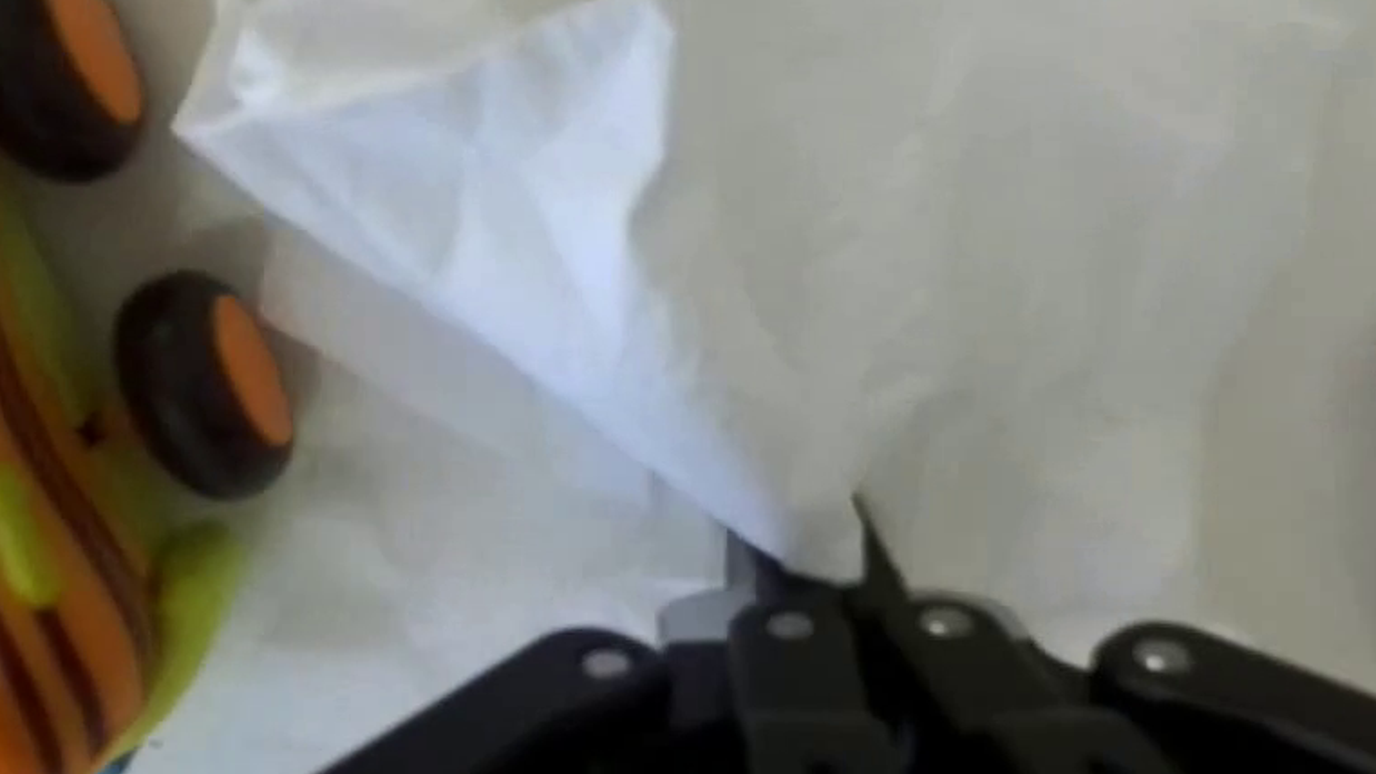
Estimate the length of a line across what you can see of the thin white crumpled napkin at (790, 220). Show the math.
True size ≈ 13.5 cm
Opposite edges: (185, 104), (1250, 309)
Apparent size = √((1250 - 185)² + (309 - 104)²) = 1085 px
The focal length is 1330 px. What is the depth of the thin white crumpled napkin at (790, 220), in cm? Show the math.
Depth = focal length · true size / apparent size = 1330 · 13.5 / 1085 = 16.5 cm
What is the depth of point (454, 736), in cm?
10.9
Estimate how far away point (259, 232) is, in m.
0.173
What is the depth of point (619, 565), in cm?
19.0
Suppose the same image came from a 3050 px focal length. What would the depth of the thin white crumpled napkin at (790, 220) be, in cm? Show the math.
Depth = focal length · true size / apparent size = 3050 · 13.5 / 1085 = 37.9 cm
